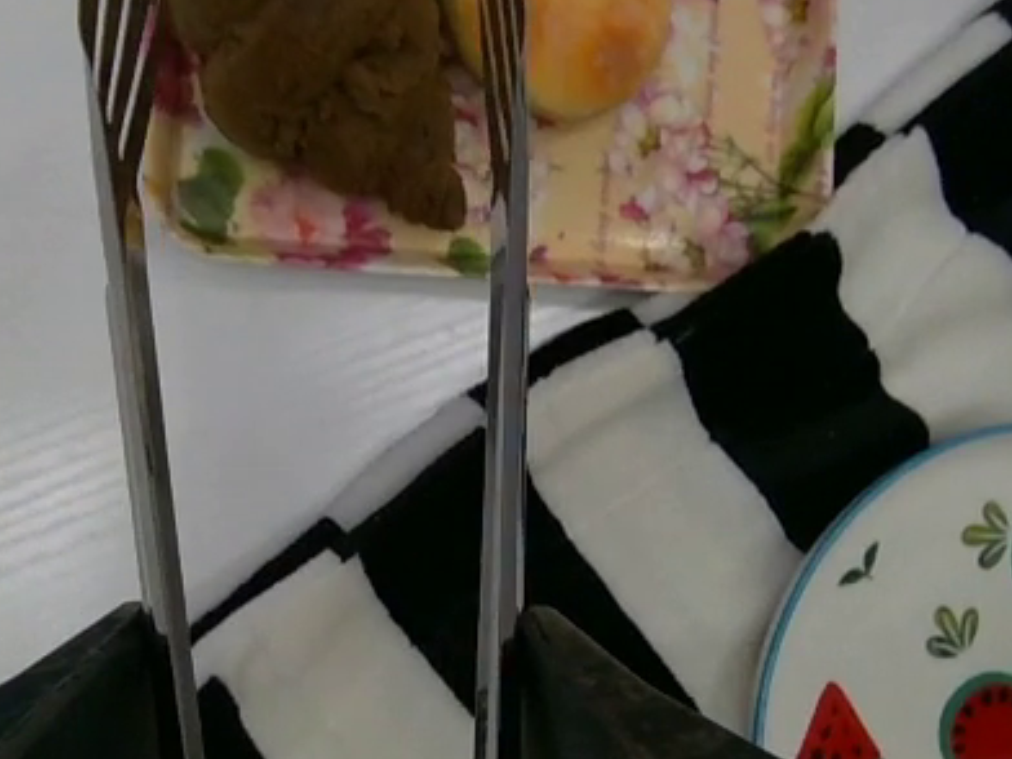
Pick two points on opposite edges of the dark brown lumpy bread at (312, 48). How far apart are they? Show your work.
True span ≈ 6.4 cm
Edge pixels: (202, 64), (440, 31)
Apparent span = √((440 - 202)² + (64 - 31)²) = 240 px
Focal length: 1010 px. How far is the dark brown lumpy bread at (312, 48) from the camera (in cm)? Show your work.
Distance from the camera = focal length × true span / apparent span = 1010 × 6.4 / 240 = 26.9 cm
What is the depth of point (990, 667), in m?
0.34
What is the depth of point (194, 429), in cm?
30.2
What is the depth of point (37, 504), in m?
0.29
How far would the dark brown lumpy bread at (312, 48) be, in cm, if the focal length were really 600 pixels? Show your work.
Distance from the camera = focal length × true span / apparent span = 600 × 6.4 / 240 = 16.0 cm
